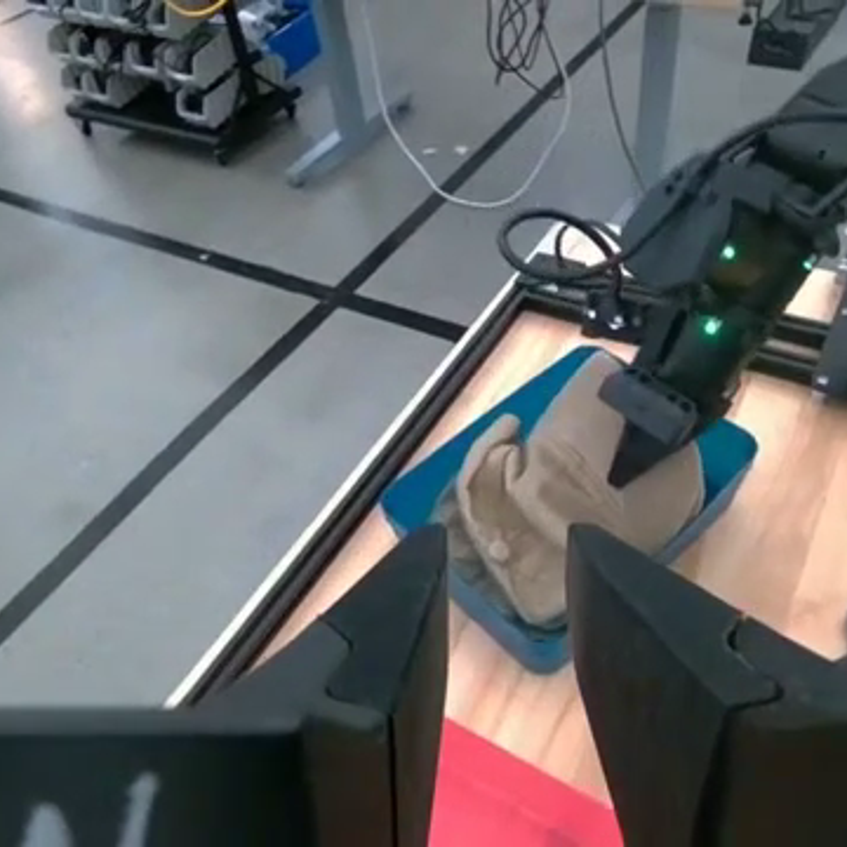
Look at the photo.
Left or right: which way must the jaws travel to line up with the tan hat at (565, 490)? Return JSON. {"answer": "right"}
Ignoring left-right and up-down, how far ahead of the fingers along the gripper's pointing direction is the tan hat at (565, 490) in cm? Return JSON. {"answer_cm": 37.8}
